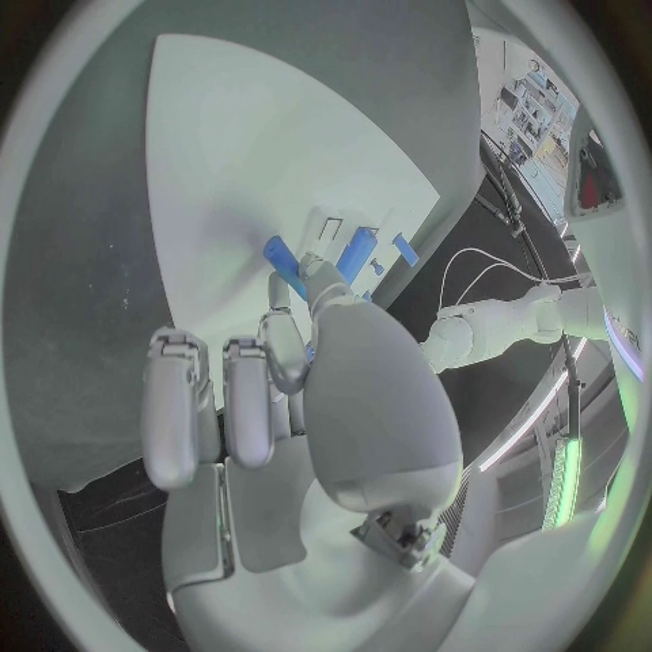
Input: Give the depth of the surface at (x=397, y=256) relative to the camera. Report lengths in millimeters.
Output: 340 millimeters
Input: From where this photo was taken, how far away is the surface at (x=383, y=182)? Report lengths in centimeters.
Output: 15.4 centimeters
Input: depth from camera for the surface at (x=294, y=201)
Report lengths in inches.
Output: 4.6 inches
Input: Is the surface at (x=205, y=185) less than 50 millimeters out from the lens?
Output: no
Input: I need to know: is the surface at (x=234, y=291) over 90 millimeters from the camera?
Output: yes
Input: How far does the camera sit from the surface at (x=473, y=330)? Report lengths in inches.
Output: 11.7 inches
